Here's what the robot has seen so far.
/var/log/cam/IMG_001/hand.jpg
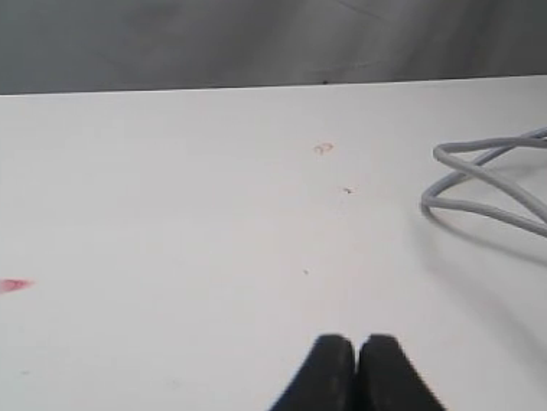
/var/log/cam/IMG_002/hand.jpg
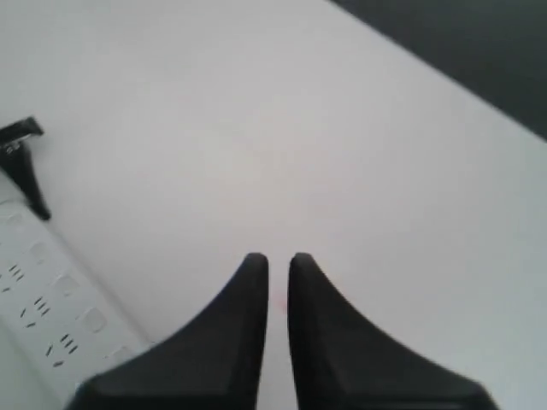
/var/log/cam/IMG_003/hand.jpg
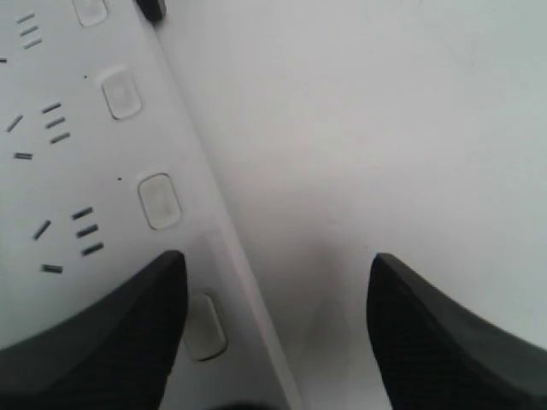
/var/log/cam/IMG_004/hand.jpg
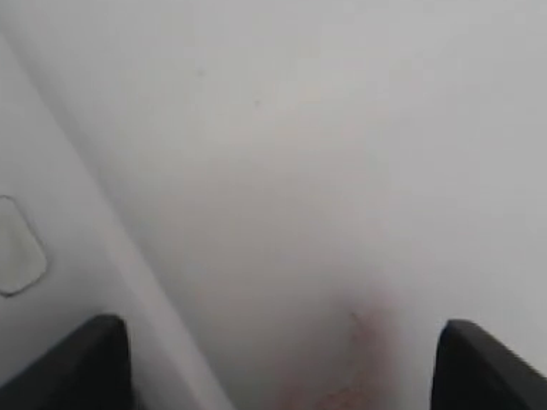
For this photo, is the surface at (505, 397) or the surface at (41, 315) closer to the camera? surface at (505, 397)
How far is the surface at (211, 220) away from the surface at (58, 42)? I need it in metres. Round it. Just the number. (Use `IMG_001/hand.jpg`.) 0.56
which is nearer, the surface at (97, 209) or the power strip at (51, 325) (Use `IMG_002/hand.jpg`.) power strip at (51, 325)
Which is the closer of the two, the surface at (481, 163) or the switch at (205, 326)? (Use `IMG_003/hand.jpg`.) switch at (205, 326)
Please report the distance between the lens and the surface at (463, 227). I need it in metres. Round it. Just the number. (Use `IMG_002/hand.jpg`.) 0.38
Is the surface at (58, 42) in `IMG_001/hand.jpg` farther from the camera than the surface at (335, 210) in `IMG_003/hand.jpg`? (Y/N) Y
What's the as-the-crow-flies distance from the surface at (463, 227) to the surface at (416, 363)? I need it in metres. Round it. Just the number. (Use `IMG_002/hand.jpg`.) 0.35
